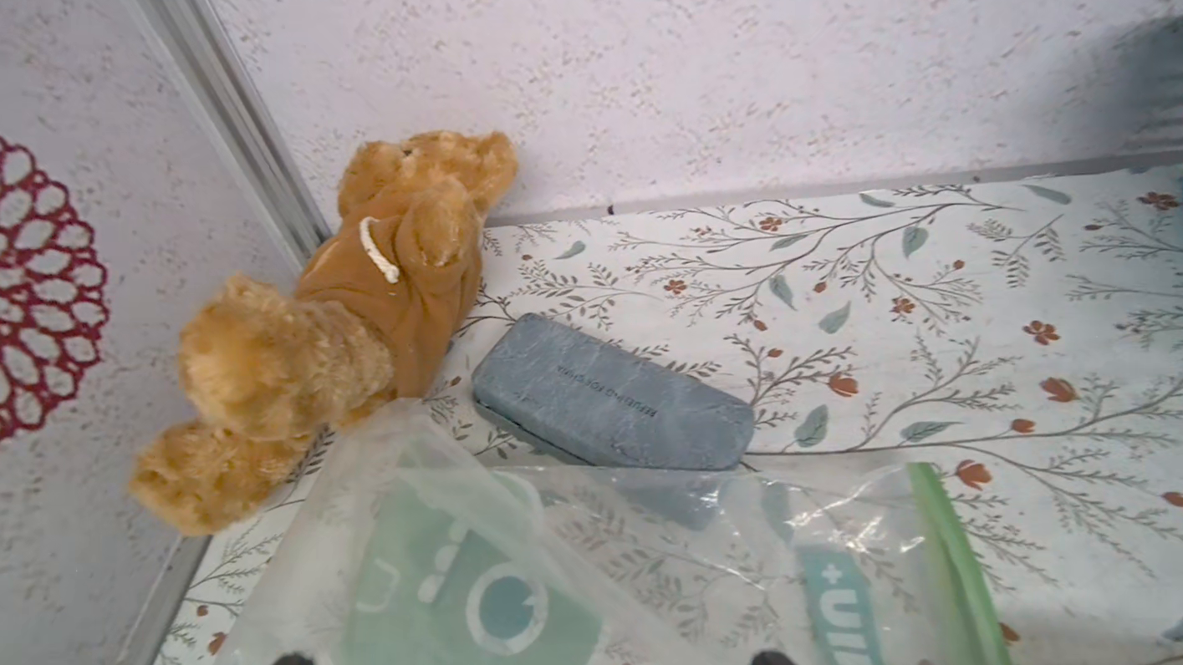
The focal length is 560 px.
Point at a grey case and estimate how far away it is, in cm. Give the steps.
Location: (592, 402)
Edges: (483, 359), (736, 463)
Apparent size = √((736 − 483)² + (463 − 359)²) = 274 px
Real size ≈ 16.1 cm
Depth = focal length × real size / apparent size = 560 × 16.1 / 274 = 32.9 cm
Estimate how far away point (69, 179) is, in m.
0.354
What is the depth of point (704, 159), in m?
0.471
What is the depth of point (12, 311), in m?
0.324
